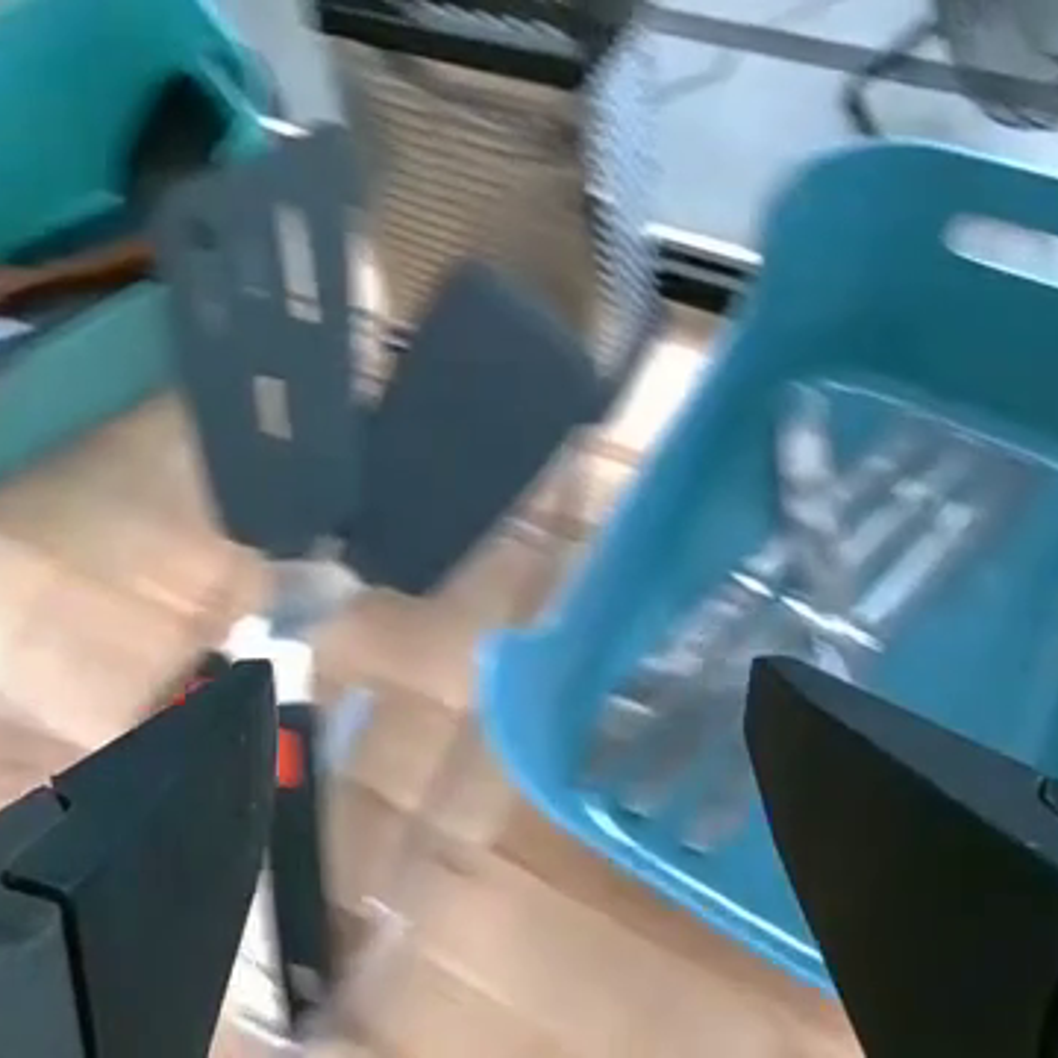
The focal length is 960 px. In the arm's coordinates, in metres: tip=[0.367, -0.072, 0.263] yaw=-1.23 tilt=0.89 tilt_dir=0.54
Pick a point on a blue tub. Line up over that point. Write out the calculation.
Blue tub: pixel (1009, 589)
Going straight down, the gripper lands at: (650, 936)
Error right in the picture ≈ 0.152 m
Error up in the picture ≈ 0.123 m
Picture right, in the arm's axes = (cos(yaw), sin(yaw)) = (cos(-1.23), sin(-1.23)) = (0.334, -0.942)
Picture up, in the arm's axes = (-sin(yaw), cos(yaw)) = (0.942, 0.334)
Move = error right * picture right + error up * picture up = 0.152 * (0.334, -0.942) + 0.123 * (0.942, 0.334) = (0.167, -0.102) m
Goal = tip + move = (0.367, -0.072) + (0.167, -0.102) = (0.534, -0.174) m
Distance to move = sqrt(0.167^2 + (-0.102)^2) = 0.196 m
Lined up before moving (within 0.02 m)? 0.196 >= 0.02, so no
